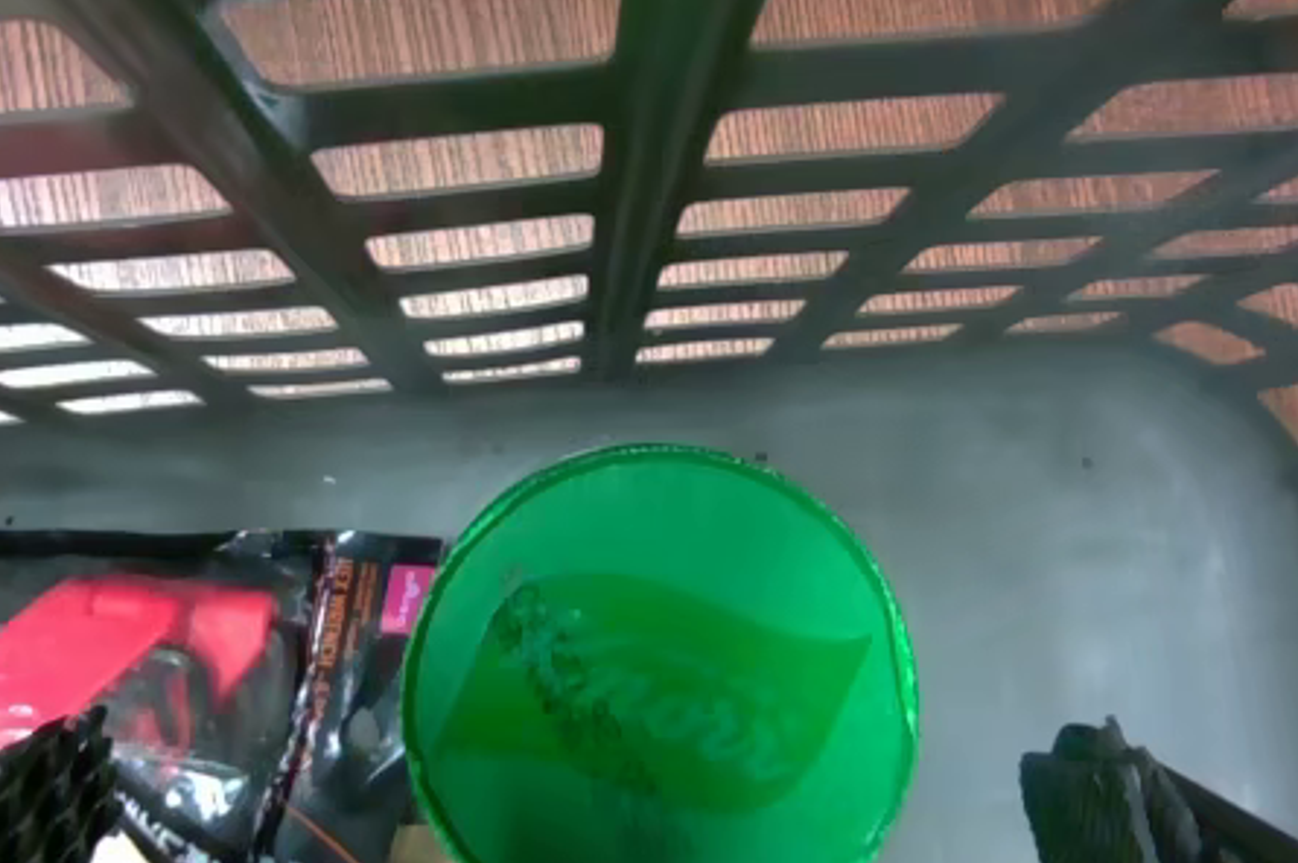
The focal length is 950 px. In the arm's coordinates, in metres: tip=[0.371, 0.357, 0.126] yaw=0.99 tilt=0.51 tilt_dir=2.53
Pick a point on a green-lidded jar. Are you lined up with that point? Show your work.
Green-lidded jar: pixel (663, 712)
Going straight down, the gripper lands at: (558, 729)
Gap right in the image ≈ 0.013 m
Gap up in the image ≈ 0.002 m
Image right, in the arm's axes = (cos(yaw), sin(yaw)) = (cos(0.99), sin(0.99)) = (0.549, 0.836)
Image up, in the arm's axes = (-sin(yaw), cos(yaw)) = (-0.836, 0.549)
Move = gap right * image right + gap up * image up = 0.013 * (0.549, 0.836) + 0.002 * (-0.836, 0.549) = (0.005, 0.012) m
New position = tip + move = (0.371, 0.357) + (0.005, 0.012) = (0.376, 0.369) m
Length of the move = sqrt(0.005^2 + 0.012^2) = 0.013 m
Lined up (within 0.02 m)? 0.013 < 0.02, so yes
